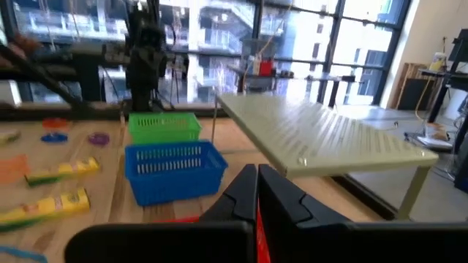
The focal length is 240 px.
left or right the yellow crayon box at column 53, row 207: left
the yellow crayon box at column 53, row 207 camera depth: 12.3 inches
Tool tip up/down in camera frame to the yellow crayon box at column 53, row 207: down
